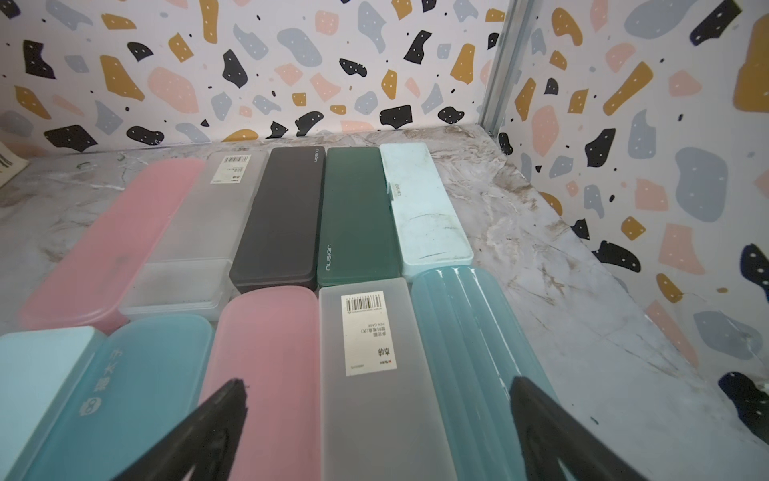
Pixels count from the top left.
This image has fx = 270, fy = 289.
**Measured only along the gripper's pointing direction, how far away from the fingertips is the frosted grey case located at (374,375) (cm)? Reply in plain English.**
5.7 centimeters or so.

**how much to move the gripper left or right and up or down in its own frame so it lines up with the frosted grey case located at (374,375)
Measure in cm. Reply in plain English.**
The gripper should go 0.4 centimeters left and 6.3 centimeters down.

